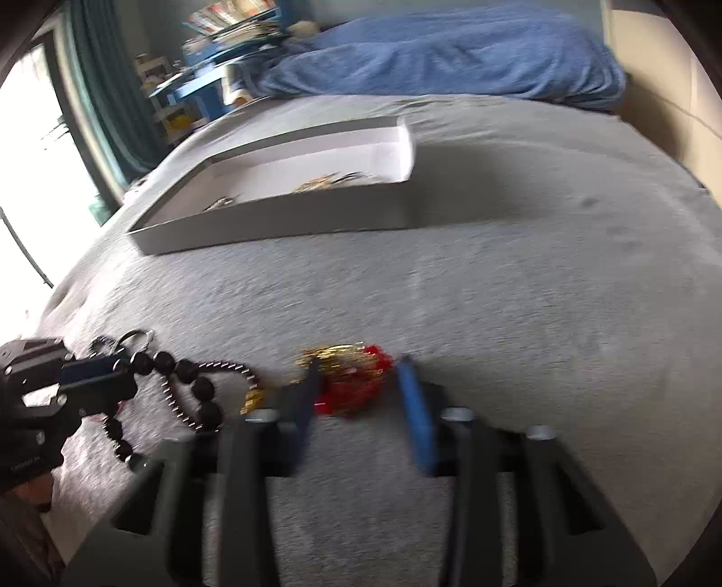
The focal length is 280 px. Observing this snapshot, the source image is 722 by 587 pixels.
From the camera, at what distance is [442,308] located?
0.142 metres

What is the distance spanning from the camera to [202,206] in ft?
0.967

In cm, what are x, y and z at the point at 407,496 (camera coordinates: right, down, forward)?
(1.9, 7.7, 8.6)

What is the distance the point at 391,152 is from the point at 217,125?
2.108 ft

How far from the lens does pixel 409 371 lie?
104 millimetres

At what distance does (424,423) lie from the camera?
0.074 meters

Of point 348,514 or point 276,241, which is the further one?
point 276,241

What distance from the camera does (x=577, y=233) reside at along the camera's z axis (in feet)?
0.520

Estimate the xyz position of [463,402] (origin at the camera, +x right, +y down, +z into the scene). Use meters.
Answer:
(0.046, 0.046, 0.107)

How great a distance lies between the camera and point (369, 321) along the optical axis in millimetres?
145

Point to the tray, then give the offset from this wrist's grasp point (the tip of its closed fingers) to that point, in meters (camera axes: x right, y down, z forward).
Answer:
(280, 228), offset (-0.060, -0.088, 0.071)

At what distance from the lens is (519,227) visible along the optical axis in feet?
0.566

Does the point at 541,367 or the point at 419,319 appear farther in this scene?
the point at 419,319

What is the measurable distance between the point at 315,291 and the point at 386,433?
3.66 inches

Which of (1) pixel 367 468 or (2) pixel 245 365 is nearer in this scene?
(1) pixel 367 468

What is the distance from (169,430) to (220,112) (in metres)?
2.141

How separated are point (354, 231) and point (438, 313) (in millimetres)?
91

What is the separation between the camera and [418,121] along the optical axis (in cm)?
37.2
